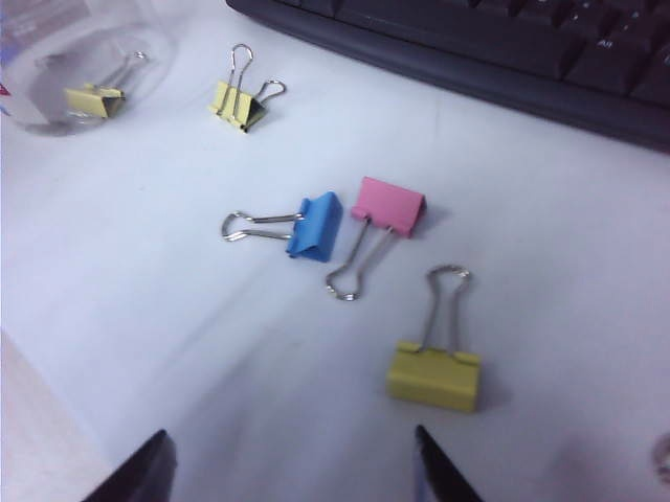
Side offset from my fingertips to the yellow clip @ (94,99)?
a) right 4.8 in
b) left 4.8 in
b) left 4.8 in
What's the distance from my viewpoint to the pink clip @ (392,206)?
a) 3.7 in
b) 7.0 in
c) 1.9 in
b) 7.0 in
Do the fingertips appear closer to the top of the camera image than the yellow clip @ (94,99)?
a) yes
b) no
b) no
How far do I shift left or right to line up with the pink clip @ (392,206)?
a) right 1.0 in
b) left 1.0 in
a) right 1.0 in
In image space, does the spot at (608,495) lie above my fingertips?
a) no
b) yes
a) no
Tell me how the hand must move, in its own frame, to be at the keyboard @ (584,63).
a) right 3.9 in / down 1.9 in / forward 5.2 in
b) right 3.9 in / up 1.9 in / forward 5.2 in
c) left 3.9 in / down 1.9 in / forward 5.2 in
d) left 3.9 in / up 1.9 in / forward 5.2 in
b) right 3.9 in / up 1.9 in / forward 5.2 in
